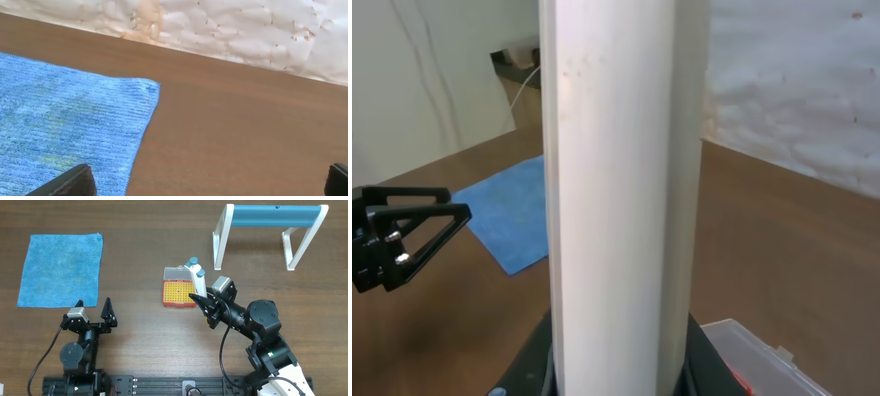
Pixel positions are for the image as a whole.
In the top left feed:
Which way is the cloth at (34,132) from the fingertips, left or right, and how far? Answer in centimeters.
21.5 centimeters left
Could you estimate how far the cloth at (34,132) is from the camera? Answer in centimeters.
30.9 centimeters
